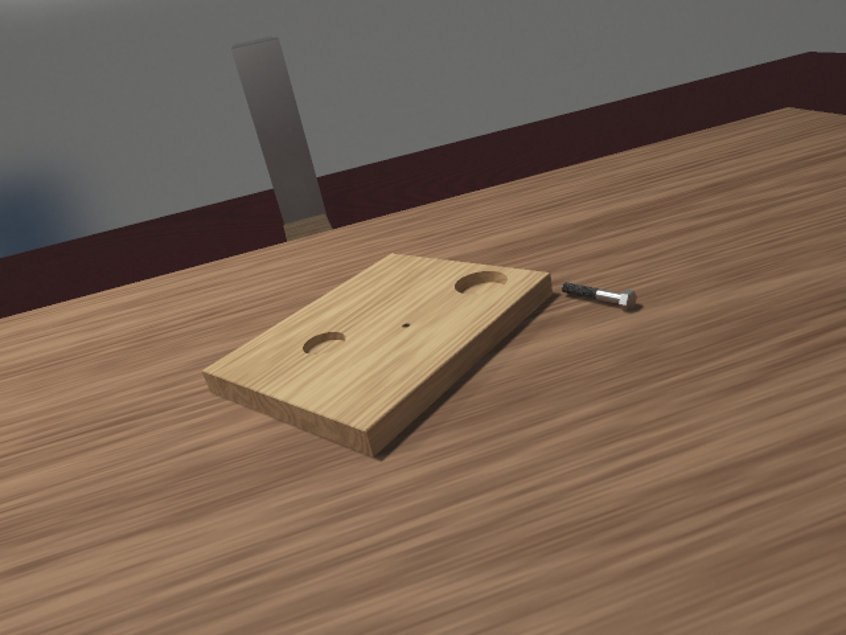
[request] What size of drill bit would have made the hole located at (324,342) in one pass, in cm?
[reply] 2.3
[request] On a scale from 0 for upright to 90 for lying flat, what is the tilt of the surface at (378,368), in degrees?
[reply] 90
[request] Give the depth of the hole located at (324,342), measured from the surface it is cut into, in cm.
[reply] 0.5
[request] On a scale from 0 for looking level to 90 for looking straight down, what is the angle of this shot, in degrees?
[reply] 27
